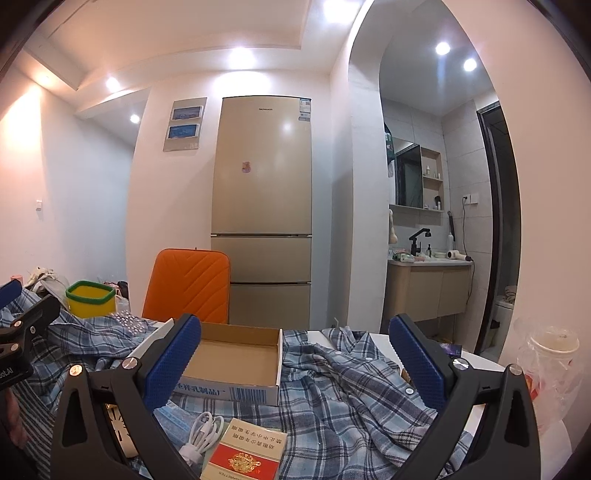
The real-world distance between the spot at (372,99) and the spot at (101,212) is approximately 3.4 m.
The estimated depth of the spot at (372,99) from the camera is 1.2 m.
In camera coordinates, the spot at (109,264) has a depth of 2.5 m.
